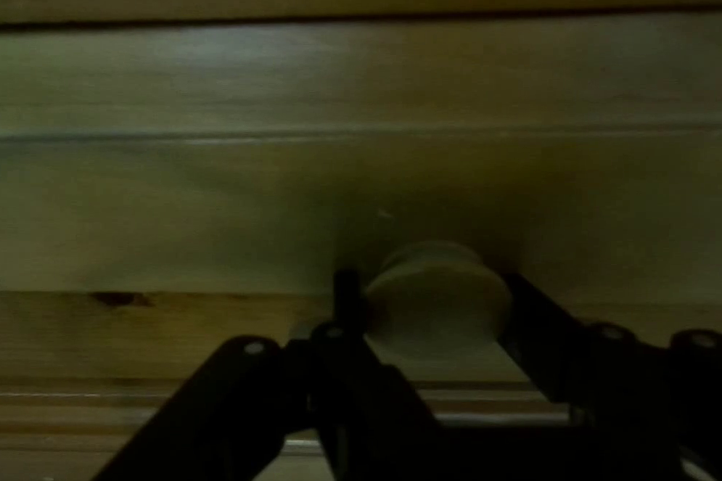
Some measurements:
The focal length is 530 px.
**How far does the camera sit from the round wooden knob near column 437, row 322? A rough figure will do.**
roughly 15 cm

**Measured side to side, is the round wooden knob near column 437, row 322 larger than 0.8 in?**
yes

